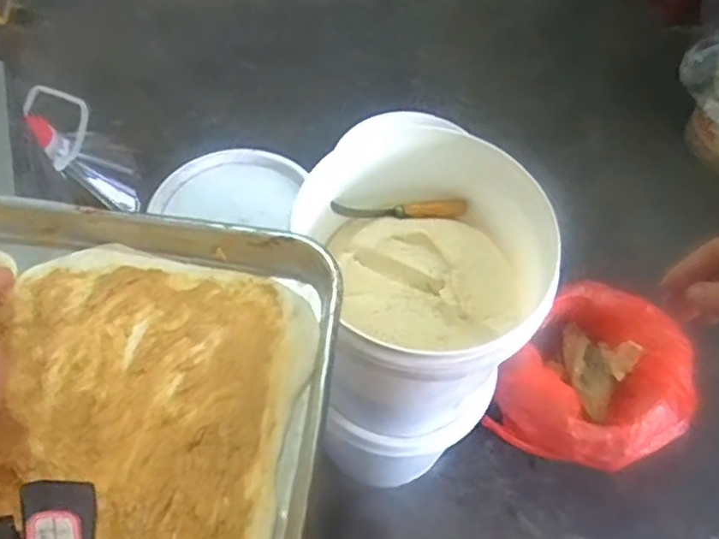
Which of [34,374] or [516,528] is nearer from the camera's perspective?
[34,374]

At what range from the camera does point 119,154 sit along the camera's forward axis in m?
1.137

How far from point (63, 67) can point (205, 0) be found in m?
0.421

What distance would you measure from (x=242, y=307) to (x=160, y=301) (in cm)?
5.1

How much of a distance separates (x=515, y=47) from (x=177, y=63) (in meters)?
0.965

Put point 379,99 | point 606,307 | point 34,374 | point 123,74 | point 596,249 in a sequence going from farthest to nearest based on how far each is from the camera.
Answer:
1. point 123,74
2. point 379,99
3. point 596,249
4. point 606,307
5. point 34,374

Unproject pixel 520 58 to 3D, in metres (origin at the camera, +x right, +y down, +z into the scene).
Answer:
(0.473, -0.619, 1.920)

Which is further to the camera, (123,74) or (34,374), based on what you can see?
(123,74)

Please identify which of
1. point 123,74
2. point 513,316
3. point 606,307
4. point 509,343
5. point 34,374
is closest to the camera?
point 34,374

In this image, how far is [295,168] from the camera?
117.0 cm

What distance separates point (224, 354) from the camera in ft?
1.314

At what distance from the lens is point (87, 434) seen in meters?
0.374

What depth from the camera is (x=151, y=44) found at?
1.837 m

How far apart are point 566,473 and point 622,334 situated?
0.312 meters

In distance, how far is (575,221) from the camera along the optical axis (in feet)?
4.830

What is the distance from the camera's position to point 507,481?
1.264m

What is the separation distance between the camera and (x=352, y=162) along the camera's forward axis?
86.8cm

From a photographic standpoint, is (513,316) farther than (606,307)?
No

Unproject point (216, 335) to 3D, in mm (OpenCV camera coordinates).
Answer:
(-87, 41, 406)

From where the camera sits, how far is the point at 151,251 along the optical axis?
1.432ft

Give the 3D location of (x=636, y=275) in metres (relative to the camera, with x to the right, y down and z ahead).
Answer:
(0.609, 0.014, 1.432)

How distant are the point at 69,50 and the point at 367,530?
145.8cm

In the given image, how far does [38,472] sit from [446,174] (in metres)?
0.596
